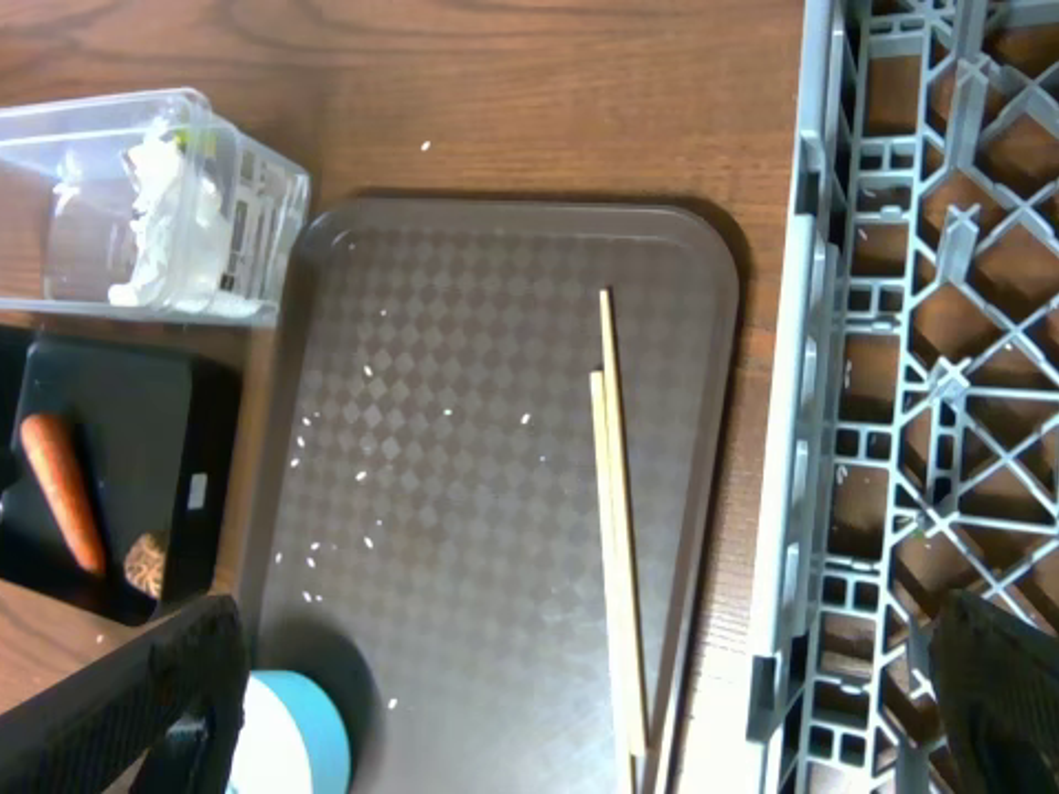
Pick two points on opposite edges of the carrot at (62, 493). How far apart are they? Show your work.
Actual size: about 12.7 cm
Opposite edges: (40, 415), (85, 571)
Size in the image = sqrt((85 - 40)^2 + (571 - 415)^2) = 162 px
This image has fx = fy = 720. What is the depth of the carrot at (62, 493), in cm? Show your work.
Distance from the camera = focal length * actual size / size in the image = 720 * 12.7 / 162 = 56.4 cm
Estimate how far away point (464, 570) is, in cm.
41.3
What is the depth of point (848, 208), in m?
0.332
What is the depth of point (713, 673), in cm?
35.5
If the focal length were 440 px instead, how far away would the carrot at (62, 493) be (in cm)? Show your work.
Distance from the camera = focal length * actual size / size in the image = 440 * 12.7 / 162 = 34.5 cm
